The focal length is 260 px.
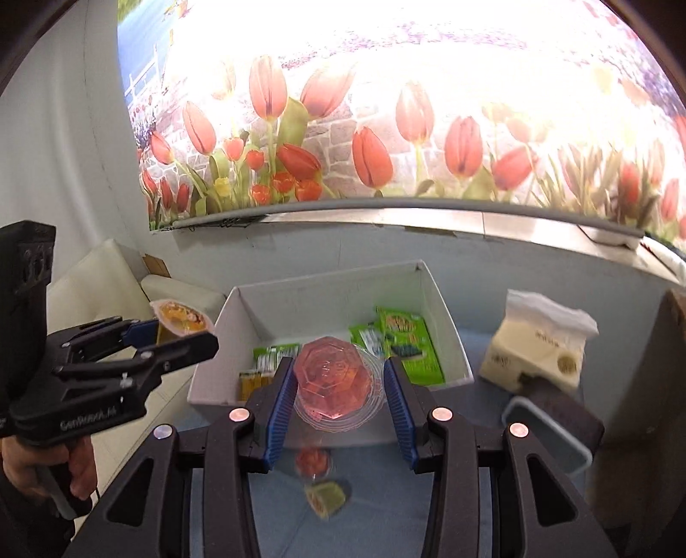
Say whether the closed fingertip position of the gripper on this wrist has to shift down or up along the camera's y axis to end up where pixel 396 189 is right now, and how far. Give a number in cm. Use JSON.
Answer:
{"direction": "up", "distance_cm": 20.9}

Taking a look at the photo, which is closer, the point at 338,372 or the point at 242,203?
the point at 338,372

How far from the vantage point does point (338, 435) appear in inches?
10.30

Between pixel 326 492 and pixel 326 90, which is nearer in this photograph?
pixel 326 492

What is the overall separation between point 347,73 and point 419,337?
0.400m

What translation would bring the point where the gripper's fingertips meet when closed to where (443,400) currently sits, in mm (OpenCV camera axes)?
(97, 61, 91)

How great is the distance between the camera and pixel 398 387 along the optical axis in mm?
93

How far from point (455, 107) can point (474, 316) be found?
37.8 cm

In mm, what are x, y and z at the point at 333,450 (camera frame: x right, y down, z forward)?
(-7, 188, 284)

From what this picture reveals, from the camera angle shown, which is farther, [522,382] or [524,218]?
[524,218]

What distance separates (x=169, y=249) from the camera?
0.877 meters

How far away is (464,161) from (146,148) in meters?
0.789

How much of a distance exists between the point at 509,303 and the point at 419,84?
12.31 inches

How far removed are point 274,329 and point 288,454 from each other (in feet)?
0.696

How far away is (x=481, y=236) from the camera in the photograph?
38.4 centimetres

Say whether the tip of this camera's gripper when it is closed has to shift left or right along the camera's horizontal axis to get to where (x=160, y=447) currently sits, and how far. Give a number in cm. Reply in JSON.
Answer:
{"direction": "left", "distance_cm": 5.2}

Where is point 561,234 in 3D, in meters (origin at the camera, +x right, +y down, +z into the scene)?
(0.411, -0.115, 0.346)

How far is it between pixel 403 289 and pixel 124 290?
4.020 ft

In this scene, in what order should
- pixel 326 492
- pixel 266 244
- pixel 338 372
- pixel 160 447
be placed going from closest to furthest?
1. pixel 160 447
2. pixel 338 372
3. pixel 326 492
4. pixel 266 244

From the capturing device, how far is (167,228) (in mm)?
639

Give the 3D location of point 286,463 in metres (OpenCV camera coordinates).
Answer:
(-0.065, 0.206, 0.276)

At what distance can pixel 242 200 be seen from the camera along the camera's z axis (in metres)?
0.506

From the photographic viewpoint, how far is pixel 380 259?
0.505m

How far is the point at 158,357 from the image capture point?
4.61 inches

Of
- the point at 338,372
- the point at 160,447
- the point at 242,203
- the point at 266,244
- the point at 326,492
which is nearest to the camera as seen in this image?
the point at 160,447

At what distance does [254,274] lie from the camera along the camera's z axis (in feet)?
2.338

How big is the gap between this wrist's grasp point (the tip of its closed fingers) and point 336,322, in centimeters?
29.3
